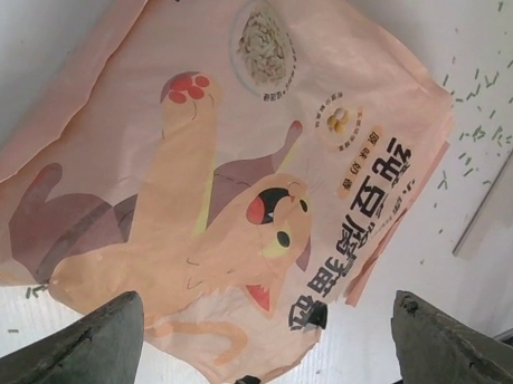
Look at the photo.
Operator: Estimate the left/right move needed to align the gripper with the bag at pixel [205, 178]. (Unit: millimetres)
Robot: 33 mm left
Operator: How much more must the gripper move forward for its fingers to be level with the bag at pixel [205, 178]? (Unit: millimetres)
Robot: ~105 mm
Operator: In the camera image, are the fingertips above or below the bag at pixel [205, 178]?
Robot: below
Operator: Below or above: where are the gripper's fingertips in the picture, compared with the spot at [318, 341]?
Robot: above
